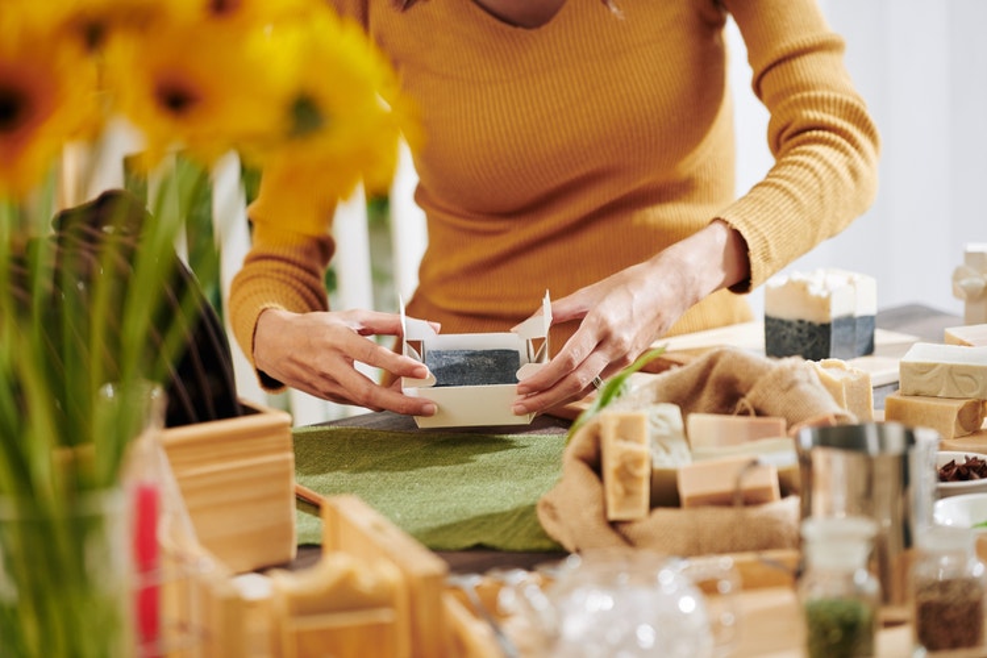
Give an estimate of the overall length of the dark soap in container at <473, 366>.

Approx. 0.08 metres

Length of the folded paper packaging at <474, 370>?

Approx. 0.12 metres

Roughly how far is the folded paper packaging at <474, 370> from the wooden crate at <238, 486> in the actual scene?

Approx. 0.36 metres

distance from camera to the wooden crate at <238, 486>?

Approx. 1.19 metres

What depth would a depth sensor at the camera report for the dark soap in container at <473, 366>?

Approx. 1.52 metres

Estimate how far from the lens the folded paper packaging at <474, 370> is.

Approx. 1.51 metres

What's the depth of the burlap cloth at <692, 524> in this frame?

Approx. 1.13 metres

